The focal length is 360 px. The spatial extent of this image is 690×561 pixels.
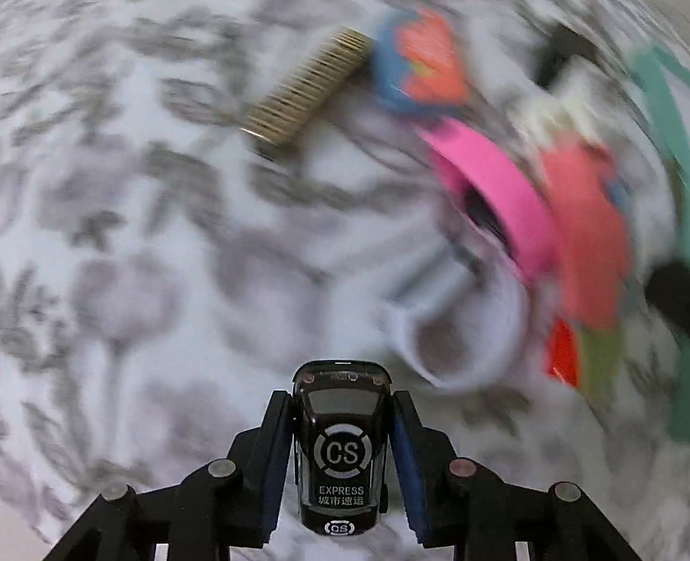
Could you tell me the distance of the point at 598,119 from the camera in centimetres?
12.2

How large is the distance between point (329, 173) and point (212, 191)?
53mm

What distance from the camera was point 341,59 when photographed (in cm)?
14.3

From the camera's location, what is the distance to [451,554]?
0.411 ft

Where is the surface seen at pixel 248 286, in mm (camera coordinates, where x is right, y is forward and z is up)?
(-39, 143, -2)

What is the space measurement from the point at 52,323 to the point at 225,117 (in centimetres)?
13.6

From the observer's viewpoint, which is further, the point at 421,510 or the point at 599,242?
the point at 599,242

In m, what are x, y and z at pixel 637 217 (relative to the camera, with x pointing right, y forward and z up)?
(0.170, 0.154, 0.041)

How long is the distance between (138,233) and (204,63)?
0.337 ft

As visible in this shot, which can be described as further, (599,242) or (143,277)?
(143,277)

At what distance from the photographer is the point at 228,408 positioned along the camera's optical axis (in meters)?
0.134

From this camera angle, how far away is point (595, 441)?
0.450ft

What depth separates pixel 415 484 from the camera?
73 mm

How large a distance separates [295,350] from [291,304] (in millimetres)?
19

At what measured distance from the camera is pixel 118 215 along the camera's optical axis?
146mm

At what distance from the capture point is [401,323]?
0.143m

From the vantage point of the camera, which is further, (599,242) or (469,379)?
(469,379)
